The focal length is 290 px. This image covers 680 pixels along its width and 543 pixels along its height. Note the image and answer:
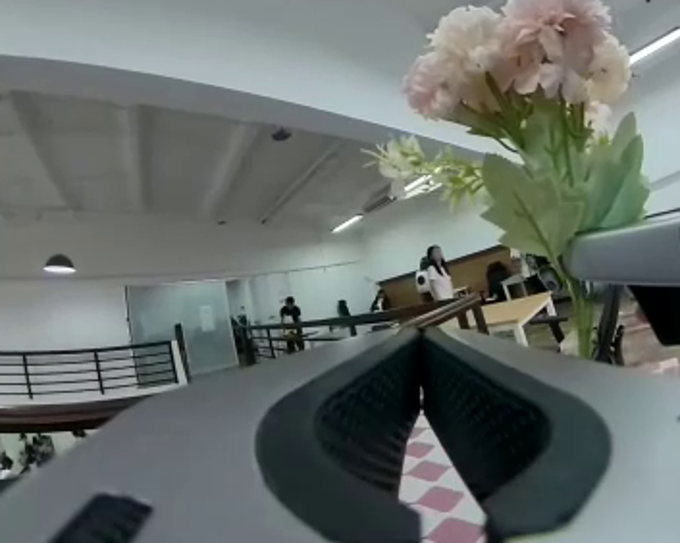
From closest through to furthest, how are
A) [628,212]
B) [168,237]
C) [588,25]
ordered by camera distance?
[588,25] < [628,212] < [168,237]

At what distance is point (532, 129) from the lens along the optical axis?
0.132 metres

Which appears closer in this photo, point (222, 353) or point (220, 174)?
point (220, 174)

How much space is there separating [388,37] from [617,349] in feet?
10.361

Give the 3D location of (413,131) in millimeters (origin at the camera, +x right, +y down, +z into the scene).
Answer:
(539, -1068, 2013)

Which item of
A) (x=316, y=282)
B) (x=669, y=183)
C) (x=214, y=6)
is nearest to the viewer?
(x=214, y=6)

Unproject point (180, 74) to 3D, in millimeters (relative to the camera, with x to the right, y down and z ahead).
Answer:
(-842, -888, 1188)

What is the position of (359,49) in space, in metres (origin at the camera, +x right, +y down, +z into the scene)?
(0.072, -1.802, 1.951)

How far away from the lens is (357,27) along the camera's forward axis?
1.979 meters

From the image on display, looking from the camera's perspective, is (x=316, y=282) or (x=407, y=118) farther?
(x=316, y=282)

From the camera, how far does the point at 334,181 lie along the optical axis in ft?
19.880

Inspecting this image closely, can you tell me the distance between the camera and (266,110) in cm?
153.7

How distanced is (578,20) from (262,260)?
7.771 metres

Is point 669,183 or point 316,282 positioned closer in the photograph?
point 669,183

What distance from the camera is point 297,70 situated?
5.203 feet

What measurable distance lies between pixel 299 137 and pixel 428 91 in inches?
182.37

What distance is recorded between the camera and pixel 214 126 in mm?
3768

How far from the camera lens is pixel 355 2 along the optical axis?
2012 mm

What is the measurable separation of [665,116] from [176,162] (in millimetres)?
9001

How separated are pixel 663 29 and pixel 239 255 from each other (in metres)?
9.936

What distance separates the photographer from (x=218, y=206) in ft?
21.049

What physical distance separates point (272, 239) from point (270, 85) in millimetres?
6388

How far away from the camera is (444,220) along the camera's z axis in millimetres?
6454
